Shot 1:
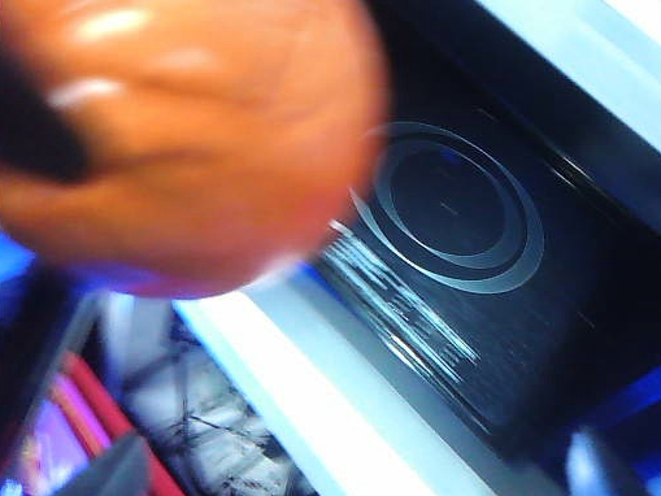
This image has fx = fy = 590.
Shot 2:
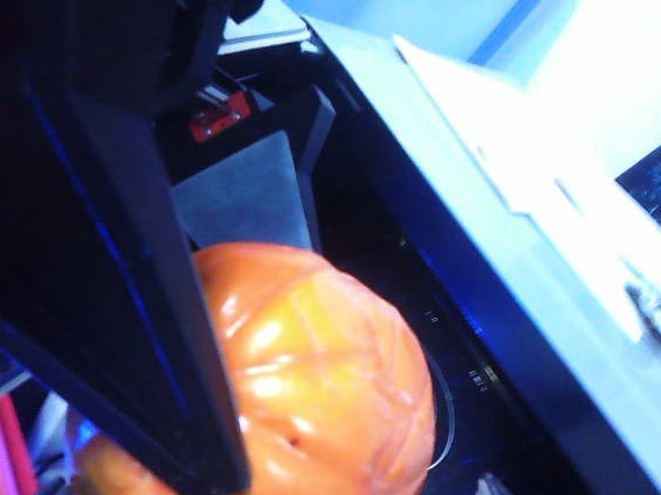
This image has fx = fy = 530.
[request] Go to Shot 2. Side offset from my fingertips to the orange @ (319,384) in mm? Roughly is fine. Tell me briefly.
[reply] Something like 8mm to the right.
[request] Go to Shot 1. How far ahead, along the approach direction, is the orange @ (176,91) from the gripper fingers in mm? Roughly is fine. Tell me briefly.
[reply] The orange @ (176,91) is 14mm ahead.
